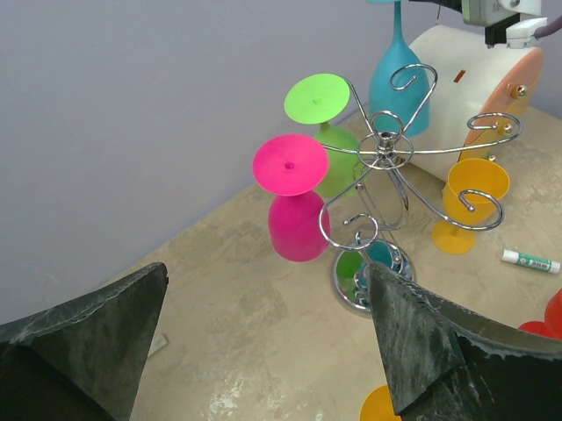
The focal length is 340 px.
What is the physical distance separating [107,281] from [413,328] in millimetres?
744

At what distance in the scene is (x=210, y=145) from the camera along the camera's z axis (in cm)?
67.3

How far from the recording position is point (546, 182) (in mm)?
659

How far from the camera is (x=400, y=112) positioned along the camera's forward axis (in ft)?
1.417

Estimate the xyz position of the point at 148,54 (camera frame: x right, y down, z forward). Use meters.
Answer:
(-0.206, -0.239, 0.510)

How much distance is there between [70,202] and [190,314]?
0.284m

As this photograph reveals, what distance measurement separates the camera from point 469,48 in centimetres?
53.1

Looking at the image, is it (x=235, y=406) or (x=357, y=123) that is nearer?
(x=235, y=406)

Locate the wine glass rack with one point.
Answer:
[385,151]

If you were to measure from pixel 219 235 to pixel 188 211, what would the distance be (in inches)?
3.42

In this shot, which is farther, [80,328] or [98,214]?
[98,214]

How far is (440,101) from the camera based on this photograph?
0.529 metres

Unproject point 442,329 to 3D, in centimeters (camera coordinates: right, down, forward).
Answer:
(3.8, 2.8, 8.1)

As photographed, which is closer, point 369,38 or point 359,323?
point 359,323

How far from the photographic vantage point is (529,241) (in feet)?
1.965

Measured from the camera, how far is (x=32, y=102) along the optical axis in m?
0.456

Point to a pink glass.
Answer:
(294, 219)

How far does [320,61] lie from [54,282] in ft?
2.257

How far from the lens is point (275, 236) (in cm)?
43.6

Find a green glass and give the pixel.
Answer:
(318, 99)
